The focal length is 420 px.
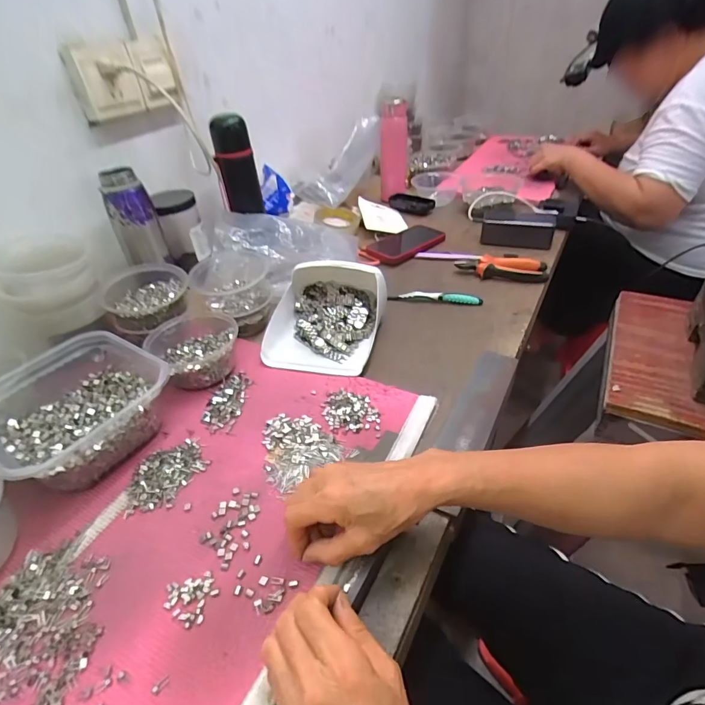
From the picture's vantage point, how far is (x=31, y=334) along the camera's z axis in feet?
1.807

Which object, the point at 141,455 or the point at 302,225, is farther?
the point at 302,225

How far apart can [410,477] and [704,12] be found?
1.117 m

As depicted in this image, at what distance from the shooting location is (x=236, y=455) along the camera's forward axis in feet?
1.480

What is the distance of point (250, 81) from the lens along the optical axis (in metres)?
0.997

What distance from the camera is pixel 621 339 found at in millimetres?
623

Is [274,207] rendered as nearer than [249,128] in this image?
Yes

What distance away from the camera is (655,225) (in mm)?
879

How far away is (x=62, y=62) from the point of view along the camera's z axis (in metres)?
0.560

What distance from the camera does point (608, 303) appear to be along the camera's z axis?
1.027m

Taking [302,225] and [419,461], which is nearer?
[419,461]

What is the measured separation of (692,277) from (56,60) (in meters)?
1.262

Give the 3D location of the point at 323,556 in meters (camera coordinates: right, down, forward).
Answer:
(-0.023, 0.163, 0.332)

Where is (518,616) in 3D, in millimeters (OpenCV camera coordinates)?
(195, 309, 488)

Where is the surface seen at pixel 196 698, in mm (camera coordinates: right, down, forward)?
(-110, 243, 292)

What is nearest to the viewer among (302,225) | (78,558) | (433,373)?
(78,558)

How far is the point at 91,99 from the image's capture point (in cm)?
59.5

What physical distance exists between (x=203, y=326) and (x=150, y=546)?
0.300m

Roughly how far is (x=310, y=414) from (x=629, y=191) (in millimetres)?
959

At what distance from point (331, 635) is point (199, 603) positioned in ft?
0.453

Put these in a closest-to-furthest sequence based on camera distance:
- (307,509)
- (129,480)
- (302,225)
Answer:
(307,509) → (129,480) → (302,225)

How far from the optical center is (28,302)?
53.1cm

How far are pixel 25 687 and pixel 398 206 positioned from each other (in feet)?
3.131
